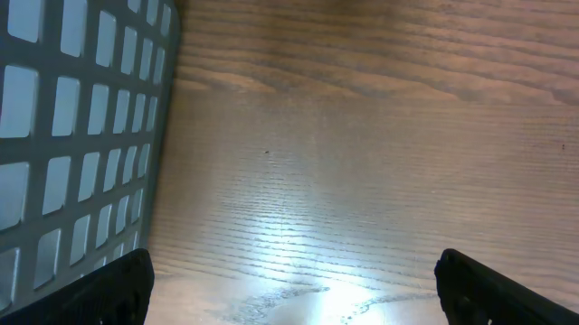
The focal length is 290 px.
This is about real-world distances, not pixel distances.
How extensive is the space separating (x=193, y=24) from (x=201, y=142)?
0.11m

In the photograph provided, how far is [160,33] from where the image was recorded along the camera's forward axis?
0.22 meters

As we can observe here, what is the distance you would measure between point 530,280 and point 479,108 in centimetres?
16.7

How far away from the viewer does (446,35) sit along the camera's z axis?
0.25 meters

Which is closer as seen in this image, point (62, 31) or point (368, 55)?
point (62, 31)

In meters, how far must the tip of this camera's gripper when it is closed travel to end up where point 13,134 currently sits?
0.11

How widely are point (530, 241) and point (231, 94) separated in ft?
1.00

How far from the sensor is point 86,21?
136 mm

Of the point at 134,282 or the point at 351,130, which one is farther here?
the point at 351,130

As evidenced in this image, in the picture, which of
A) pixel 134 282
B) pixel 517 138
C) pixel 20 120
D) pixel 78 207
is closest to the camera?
pixel 134 282

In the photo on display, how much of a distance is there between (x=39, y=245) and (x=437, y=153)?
11.07 inches

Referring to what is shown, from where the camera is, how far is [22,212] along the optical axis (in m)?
0.12

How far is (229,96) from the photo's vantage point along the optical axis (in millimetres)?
268

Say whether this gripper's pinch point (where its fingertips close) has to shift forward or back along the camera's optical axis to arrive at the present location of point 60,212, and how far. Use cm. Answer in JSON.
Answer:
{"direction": "forward", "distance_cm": 4.7}

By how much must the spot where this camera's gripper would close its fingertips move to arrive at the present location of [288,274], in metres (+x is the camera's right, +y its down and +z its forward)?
(-0.002, 0.074, 0.187)

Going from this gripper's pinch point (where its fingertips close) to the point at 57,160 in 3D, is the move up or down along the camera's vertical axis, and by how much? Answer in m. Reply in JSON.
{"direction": "up", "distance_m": 0.035}

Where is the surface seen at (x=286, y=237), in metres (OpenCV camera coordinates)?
(-0.005, 0.071, 0.279)

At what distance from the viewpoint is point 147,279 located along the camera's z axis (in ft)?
0.31

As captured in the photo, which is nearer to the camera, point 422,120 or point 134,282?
point 134,282

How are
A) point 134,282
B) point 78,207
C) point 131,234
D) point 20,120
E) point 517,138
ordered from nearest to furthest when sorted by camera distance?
point 134,282 → point 20,120 → point 78,207 → point 131,234 → point 517,138

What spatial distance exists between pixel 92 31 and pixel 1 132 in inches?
2.63

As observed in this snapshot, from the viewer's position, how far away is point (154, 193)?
277mm

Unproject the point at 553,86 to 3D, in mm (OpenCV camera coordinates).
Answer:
(225, -67, 250)

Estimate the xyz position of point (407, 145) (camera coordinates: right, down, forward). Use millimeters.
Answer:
(104, -16, 263)

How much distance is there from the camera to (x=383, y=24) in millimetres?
253

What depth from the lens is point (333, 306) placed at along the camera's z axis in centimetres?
28.3

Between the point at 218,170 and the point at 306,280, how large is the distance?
0.14m
